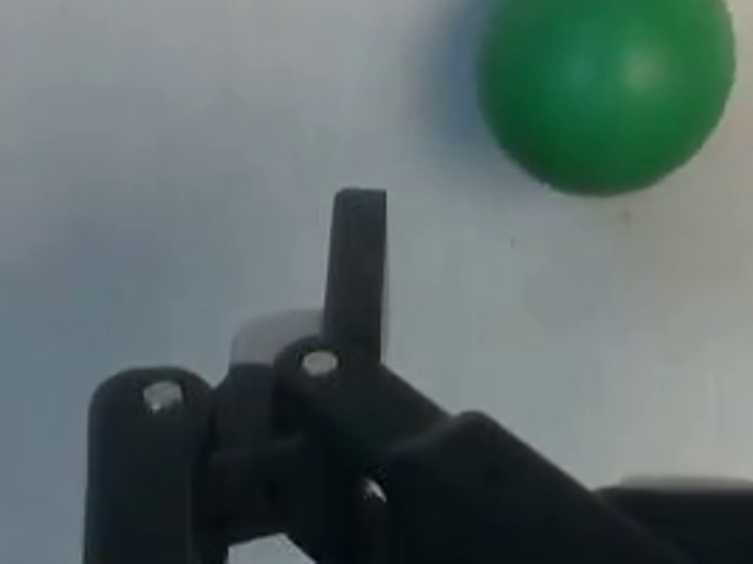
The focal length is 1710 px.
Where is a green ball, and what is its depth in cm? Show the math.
Position in the image: (604, 63)
Edge pixels: (480, 59), (731, 59)
Size in pixels = 731 - 480 = 251 px
Actual size ~ 4.1 cm
Distance = focal length * actual size / size in pixels = 1710 * 4.1 / 251 = 27.9 cm
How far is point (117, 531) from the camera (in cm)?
16.1
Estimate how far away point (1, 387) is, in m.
0.354
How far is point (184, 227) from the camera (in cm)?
33.2
